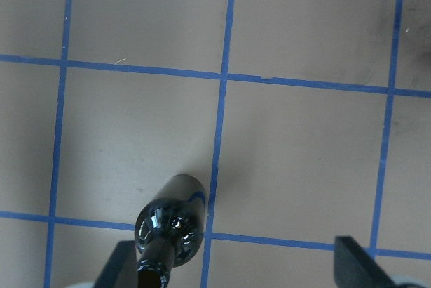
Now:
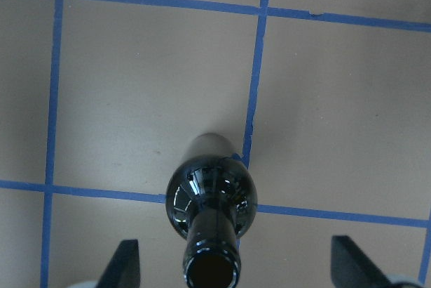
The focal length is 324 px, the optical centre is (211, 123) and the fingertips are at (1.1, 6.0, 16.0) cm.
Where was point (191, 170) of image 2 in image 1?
[154, 208]
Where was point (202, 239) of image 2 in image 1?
[146, 259]
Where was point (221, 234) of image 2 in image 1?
[161, 257]
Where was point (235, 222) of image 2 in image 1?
[180, 249]
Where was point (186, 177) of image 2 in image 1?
[150, 213]
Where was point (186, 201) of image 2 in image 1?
[146, 232]
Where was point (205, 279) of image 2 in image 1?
[144, 285]
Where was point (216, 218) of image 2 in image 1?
[162, 246]
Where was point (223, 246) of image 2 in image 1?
[158, 265]
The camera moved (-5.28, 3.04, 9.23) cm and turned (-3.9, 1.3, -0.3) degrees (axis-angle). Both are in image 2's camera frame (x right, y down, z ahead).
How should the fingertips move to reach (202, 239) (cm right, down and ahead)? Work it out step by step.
In image 1: (146, 259)
Lens distortion: small
Corrected for the turn = (146, 259) rotated by (3.9, -1.3, 0.3) degrees = (139, 234)
Shift in x = 139 - 202 = -63 px
Pixels from centre = 139 - 211 = -72 px
Depth = (focal length * move right - pixels from centre * move ahead) / shift = (324 * (-5.28) - (-72) * 9.23) / (-63) = (-1710.72 - (-664.56)) / (-63) = -1046.16 / (-63) = 16.6 cm
Right of the camera = (x - centre x) * depth / focal length = (202 - 211) * 16.6 / 324 = -0.5 cm
Down from the camera = (y - centre y) * depth / focal length = (239 - 123) * 16.6 / 324 = 5.9 cm
Offset = (right, down, depth) - fingertips = (-0.5, 5.9, 16.6) - (1.1, 6.0, 16.0) = (-1.6, -0.1, 0.6) cm
Between the fingers? maybe
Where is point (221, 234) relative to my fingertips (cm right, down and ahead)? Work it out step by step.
In image 1: (161, 257)
Lens distortion: small
Corrected for the turn = (161, 257) rotated by (3.9, -1.3, 0.3) degrees = (154, 232)
Shift in x = 154 - 221 = -67 px
Pixels from centre = 154 - 211 = -57 px
Depth = (focal length * move right - pixels from centre * move ahead) / shift = (324 * (-5.28) - (-57) * 9.23) / (-67) = (-1710.72 - (-526.11)) / (-67) = -1184.61 / (-67) = 17.7 cm
Right of the camera = (x - centre x) * depth / focal length = (221 - 211) * 17.7 / 324 = 0.5 cm
Down from the camera = (y - centre y) * depth / focal length = (234 - 123) * 17.7 / 324 = 6.1 cm
Offset = (right, down, depth) - fingertips = (0.5, 6.1, 17.7) - (1.1, 6.0, 16.0) = (-0.6, 0.1, 1.7) cm
Between the fingers? no
